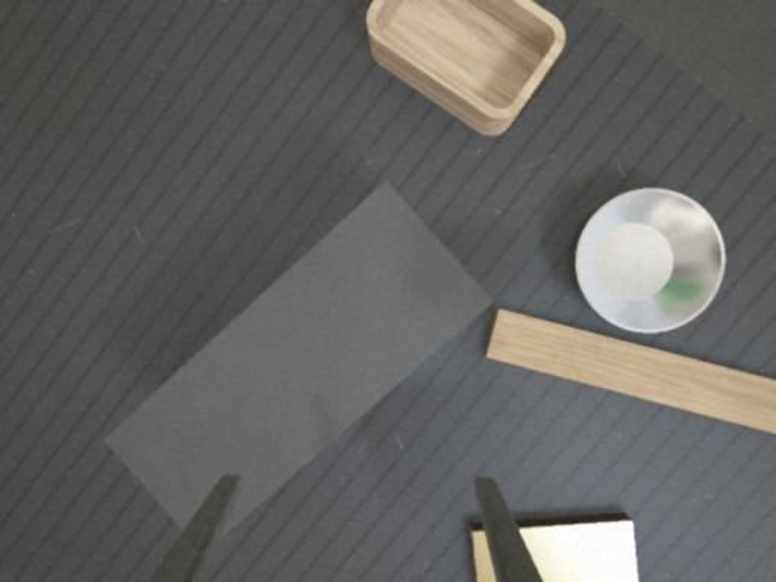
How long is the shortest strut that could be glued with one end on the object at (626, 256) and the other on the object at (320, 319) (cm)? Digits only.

5.9

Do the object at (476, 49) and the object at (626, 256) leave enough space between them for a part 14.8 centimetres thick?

no

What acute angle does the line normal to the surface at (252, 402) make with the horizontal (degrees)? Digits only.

90

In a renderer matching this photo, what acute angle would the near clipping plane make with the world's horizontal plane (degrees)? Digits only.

4

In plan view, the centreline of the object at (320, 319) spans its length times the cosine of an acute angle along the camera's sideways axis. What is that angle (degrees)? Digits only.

42

